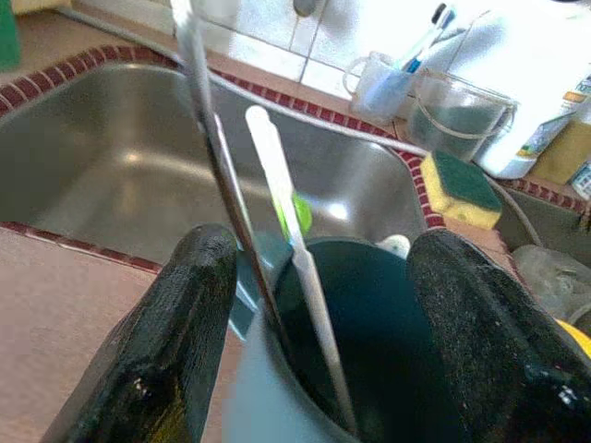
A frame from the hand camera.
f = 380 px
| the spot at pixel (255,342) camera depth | 4.4 inches |
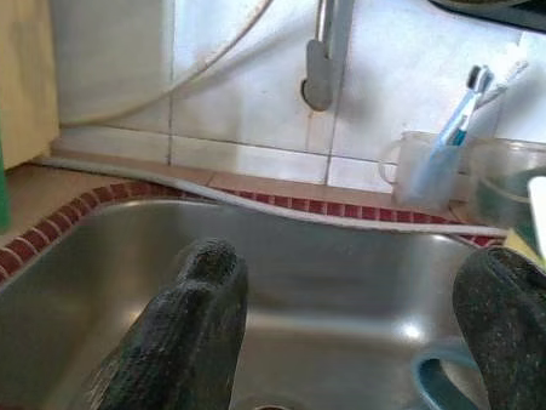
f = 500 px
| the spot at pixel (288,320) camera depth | 22.0 inches |
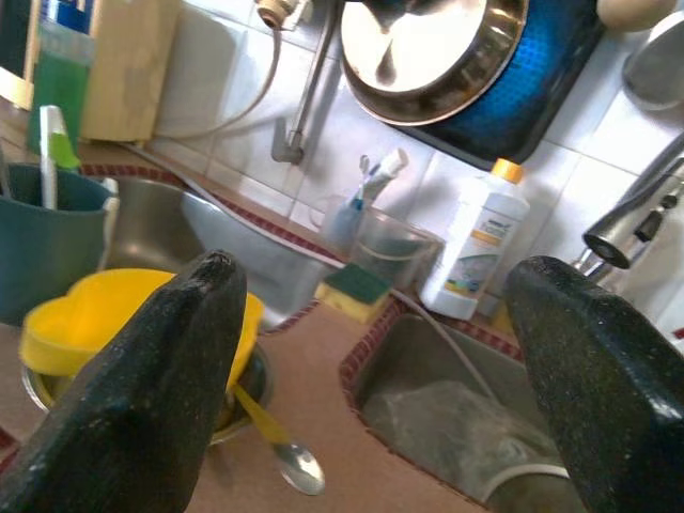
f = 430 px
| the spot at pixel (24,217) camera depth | 9.8 inches |
